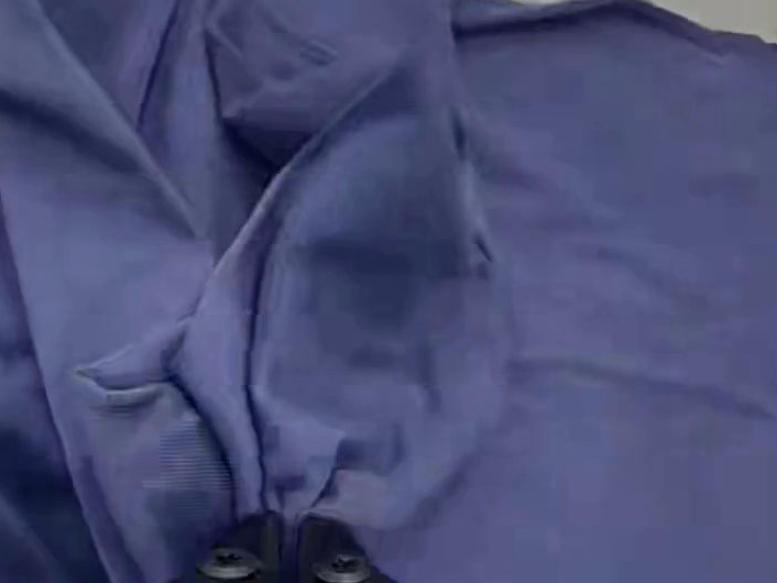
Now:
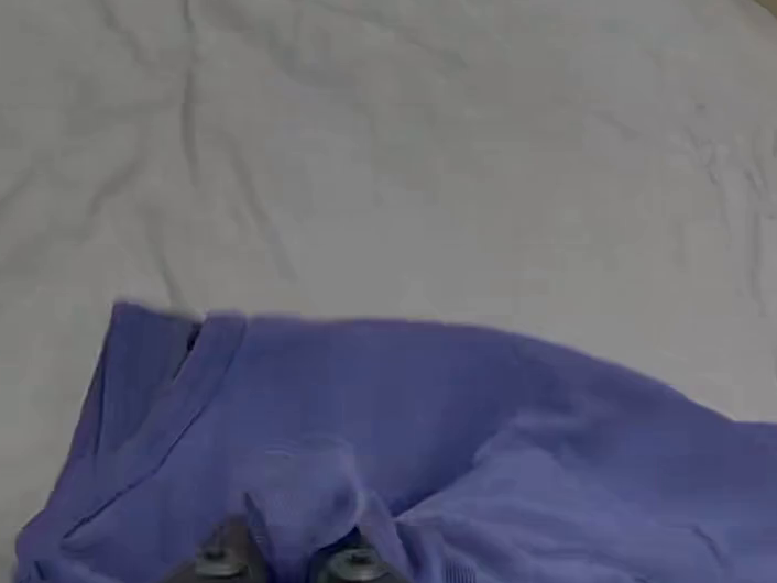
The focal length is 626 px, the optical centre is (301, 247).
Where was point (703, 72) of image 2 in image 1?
out of view
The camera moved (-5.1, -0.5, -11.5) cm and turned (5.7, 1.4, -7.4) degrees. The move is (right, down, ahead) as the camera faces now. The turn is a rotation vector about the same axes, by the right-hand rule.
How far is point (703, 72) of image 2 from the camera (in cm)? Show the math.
Same point in image 1: out of view, so can't triangulate
Depth ≈ 59.5 cm
